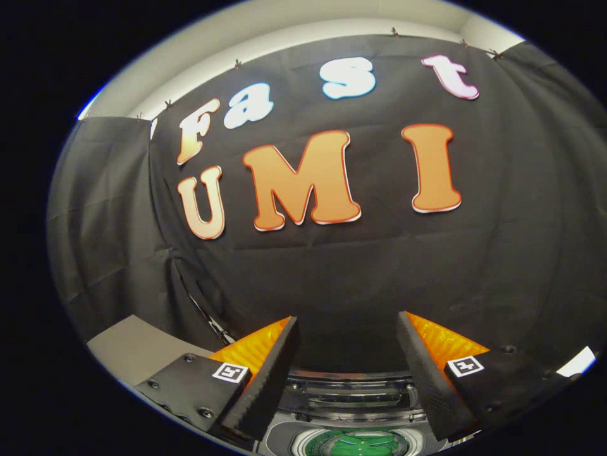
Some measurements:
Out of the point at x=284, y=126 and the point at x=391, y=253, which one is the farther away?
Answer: point at x=284, y=126
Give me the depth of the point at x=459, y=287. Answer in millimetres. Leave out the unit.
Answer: 562
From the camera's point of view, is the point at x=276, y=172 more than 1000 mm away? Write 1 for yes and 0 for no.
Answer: 0
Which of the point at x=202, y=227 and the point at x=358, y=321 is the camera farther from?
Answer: point at x=202, y=227
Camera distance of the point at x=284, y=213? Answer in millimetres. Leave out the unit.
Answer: 777
